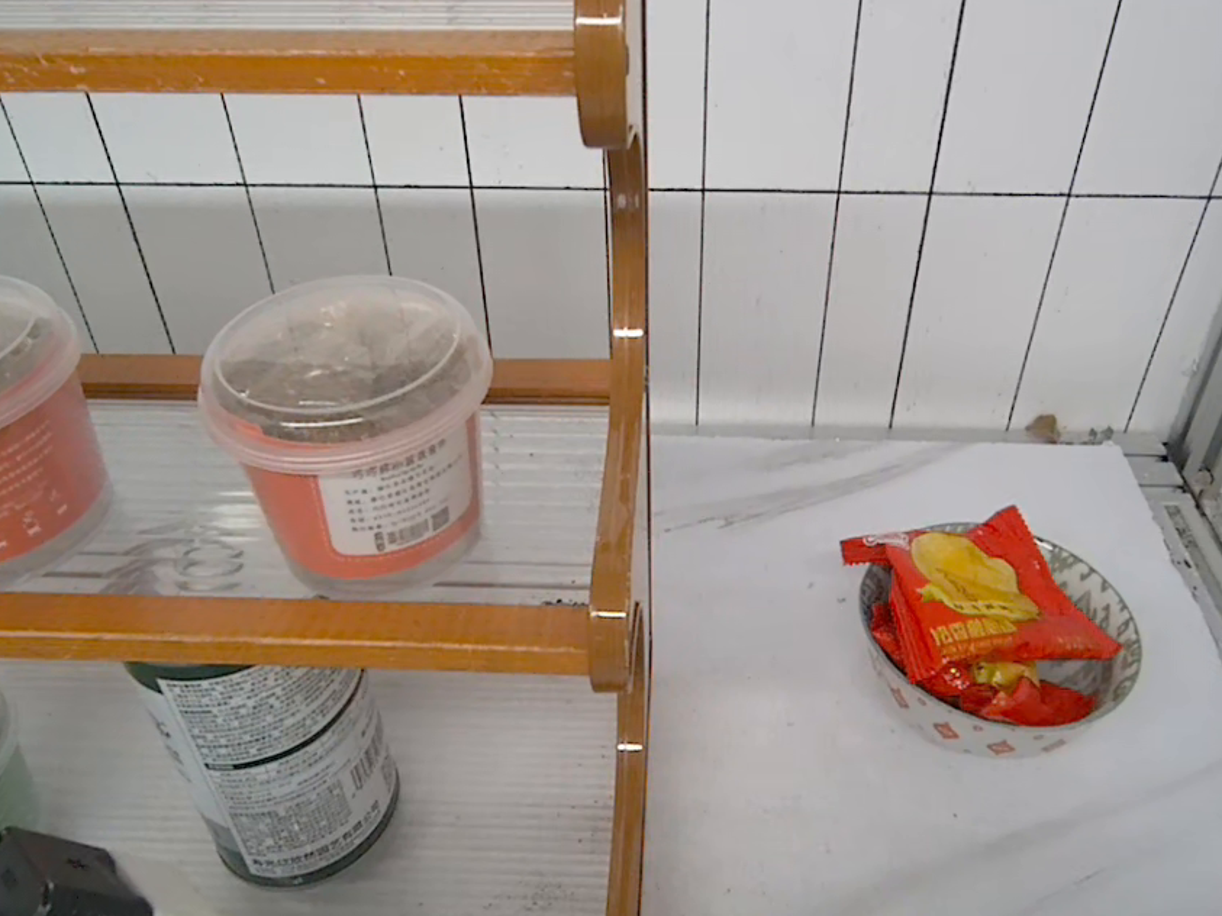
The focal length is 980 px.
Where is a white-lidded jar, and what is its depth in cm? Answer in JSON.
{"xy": [347, 373], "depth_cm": 26.6}
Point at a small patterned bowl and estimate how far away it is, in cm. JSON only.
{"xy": [1100, 680], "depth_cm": 41.5}
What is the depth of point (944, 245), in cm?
57.7
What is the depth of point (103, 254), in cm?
60.6
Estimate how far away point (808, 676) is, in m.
0.478
